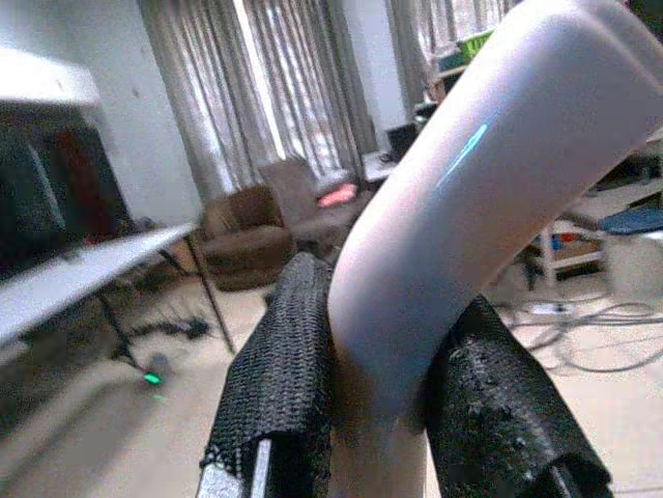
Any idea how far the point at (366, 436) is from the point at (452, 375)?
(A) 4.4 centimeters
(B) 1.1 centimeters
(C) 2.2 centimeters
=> C
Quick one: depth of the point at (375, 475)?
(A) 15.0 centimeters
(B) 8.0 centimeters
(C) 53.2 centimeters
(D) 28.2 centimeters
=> B
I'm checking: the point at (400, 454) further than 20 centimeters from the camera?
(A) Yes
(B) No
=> B
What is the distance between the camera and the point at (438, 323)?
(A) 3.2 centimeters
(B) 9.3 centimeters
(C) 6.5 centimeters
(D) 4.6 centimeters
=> C
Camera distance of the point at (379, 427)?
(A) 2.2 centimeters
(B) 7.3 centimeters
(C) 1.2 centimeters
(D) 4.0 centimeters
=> B
